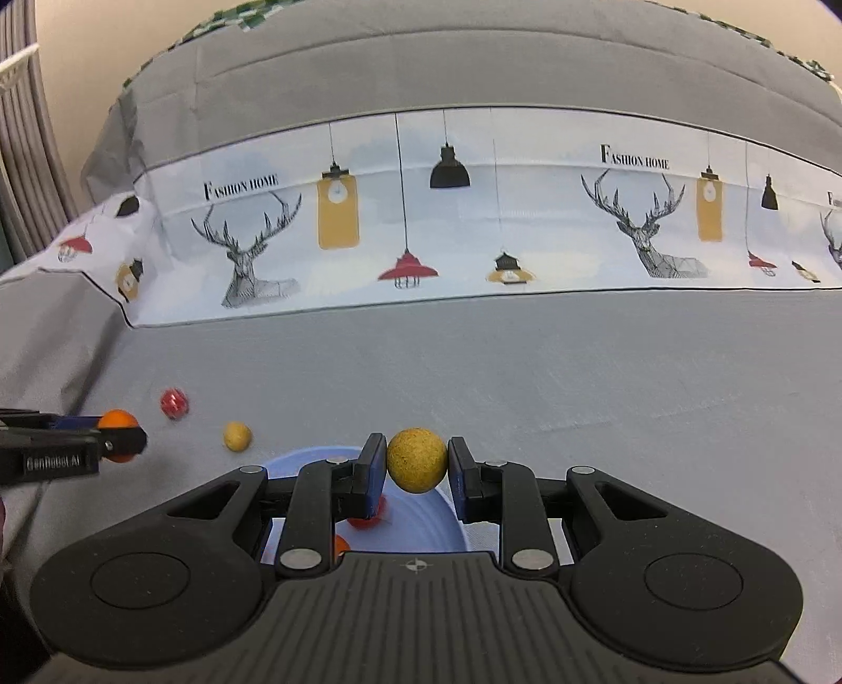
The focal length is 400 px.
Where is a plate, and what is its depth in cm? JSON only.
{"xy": [419, 523], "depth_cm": 25.9}
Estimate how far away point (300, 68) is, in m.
0.448
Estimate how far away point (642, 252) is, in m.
0.505
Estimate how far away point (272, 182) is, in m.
0.530
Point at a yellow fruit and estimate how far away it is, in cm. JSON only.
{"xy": [416, 454], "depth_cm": 12.7}
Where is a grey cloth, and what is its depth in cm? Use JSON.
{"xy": [322, 60], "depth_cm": 44.4}
